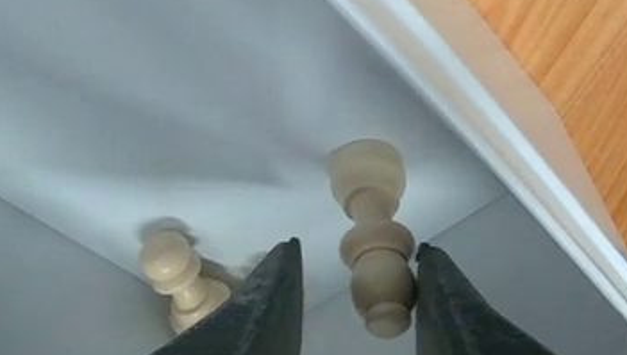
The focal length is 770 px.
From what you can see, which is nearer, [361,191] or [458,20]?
[458,20]

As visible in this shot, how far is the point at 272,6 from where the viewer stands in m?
0.140

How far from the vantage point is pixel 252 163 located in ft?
0.542

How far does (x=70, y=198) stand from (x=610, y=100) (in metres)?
0.118

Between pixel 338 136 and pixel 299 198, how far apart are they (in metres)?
0.019

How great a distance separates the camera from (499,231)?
0.176 metres

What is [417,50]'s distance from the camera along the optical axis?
80 mm

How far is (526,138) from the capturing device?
0.099 metres

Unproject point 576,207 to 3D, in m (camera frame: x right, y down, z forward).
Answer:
(0.037, 0.004, 0.107)

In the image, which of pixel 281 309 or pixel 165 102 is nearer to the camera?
pixel 281 309

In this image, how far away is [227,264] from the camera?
18.7 centimetres

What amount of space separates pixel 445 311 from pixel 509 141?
0.026m

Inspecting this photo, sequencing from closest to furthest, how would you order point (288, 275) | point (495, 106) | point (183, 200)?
point (495, 106) → point (288, 275) → point (183, 200)

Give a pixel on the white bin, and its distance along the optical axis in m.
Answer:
[452,88], 0.085 m

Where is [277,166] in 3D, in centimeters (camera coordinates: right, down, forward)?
(-0.7, -0.2, 16.7)

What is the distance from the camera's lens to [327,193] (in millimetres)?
174

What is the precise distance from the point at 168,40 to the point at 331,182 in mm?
45

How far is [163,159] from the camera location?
16.2 centimetres
